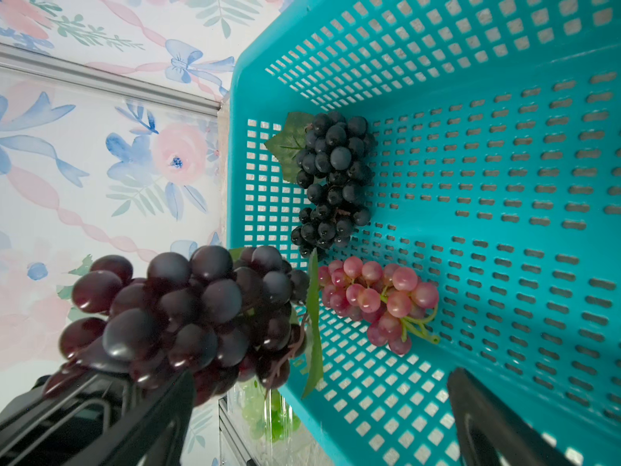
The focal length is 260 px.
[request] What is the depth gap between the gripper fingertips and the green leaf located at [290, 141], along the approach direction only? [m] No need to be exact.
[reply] Around 0.23 metres to go.
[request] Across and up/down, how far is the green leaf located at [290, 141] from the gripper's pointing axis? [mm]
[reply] Go 45 millimetres to the left and 44 millimetres up.
